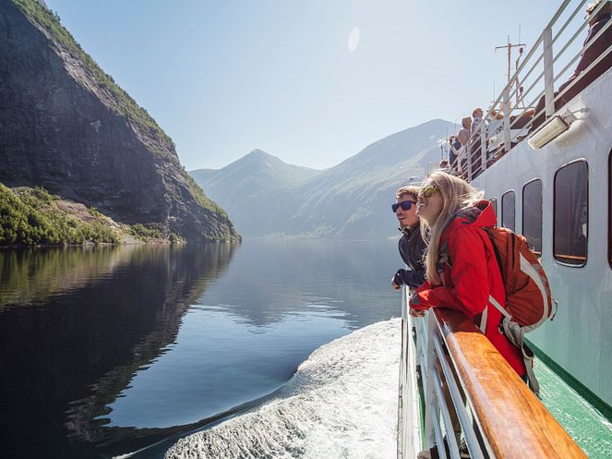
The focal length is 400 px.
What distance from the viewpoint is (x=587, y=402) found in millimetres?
4337

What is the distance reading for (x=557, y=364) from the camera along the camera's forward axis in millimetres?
5374

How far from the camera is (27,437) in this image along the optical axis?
8334mm

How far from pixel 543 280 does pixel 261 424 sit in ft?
21.7

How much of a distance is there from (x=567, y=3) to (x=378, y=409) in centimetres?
710

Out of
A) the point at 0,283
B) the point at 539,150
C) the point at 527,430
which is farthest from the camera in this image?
the point at 0,283

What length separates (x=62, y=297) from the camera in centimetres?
2376

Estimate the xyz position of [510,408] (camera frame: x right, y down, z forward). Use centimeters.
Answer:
(55, 48, 108)

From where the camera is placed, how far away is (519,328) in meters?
2.24

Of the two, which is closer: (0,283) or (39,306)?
(39,306)

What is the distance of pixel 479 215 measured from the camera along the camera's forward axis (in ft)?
7.35

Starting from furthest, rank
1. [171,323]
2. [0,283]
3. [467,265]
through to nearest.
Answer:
[0,283]
[171,323]
[467,265]

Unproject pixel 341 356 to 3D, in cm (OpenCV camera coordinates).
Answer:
(108, 391, 1231)

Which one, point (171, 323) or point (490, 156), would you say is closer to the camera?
point (490, 156)

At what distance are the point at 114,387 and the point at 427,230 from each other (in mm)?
10567

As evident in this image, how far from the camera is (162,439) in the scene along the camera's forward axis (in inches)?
328

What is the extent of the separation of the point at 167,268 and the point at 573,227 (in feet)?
152

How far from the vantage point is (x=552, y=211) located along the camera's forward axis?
573 cm

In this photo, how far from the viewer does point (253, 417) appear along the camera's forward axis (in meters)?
7.84

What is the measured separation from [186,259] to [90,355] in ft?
161

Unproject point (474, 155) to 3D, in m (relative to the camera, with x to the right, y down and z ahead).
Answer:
(4.98, -2.19, 11.90)

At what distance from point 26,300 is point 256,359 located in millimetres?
15779

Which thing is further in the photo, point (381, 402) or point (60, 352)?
point (60, 352)
